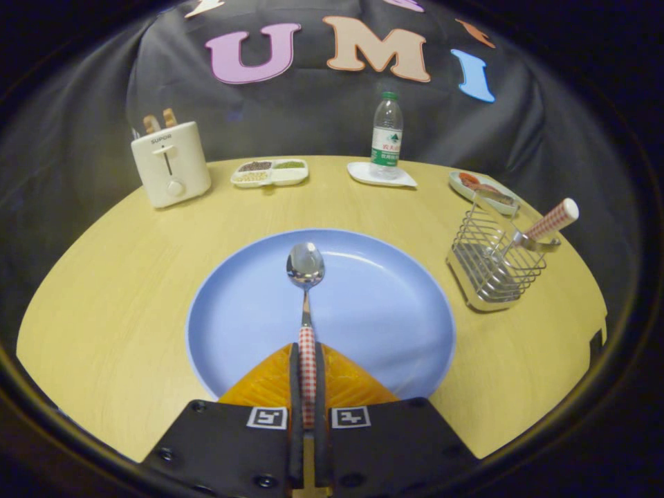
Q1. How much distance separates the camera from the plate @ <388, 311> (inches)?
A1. It's roughly 7.1 in from the lens.

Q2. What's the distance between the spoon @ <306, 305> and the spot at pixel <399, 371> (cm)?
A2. 9.6 cm or so.

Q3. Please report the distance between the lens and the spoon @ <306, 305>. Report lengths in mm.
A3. It's about 179 mm away.

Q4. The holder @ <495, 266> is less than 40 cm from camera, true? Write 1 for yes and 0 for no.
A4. 1

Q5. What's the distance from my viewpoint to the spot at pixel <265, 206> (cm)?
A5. Depth: 33.0 cm.

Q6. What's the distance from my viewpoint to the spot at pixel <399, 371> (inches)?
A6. 5.3 in.

